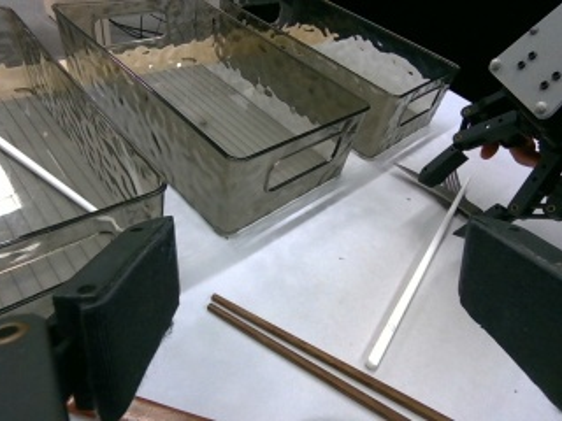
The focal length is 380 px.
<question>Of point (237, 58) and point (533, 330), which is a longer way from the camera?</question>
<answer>Point (237, 58).</answer>
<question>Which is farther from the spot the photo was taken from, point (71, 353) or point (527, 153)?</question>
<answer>Point (527, 153).</answer>
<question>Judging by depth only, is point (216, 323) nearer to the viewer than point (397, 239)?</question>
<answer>Yes.</answer>
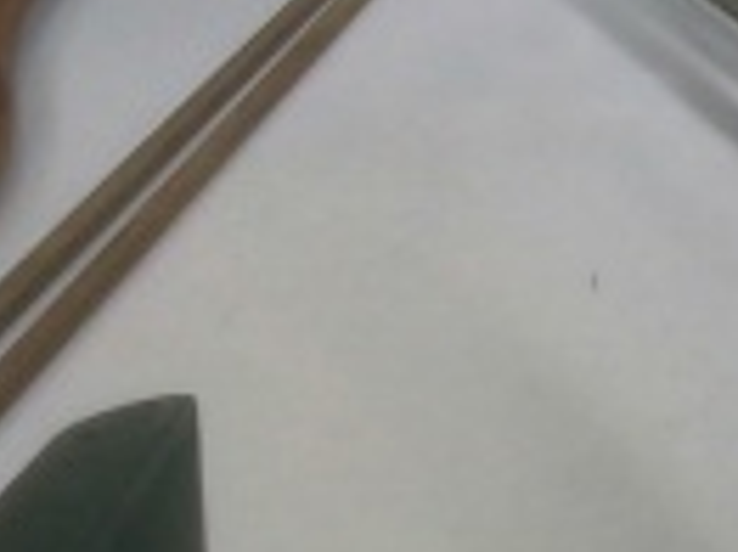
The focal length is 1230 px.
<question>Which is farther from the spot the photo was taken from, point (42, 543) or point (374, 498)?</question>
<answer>Point (374, 498).</answer>
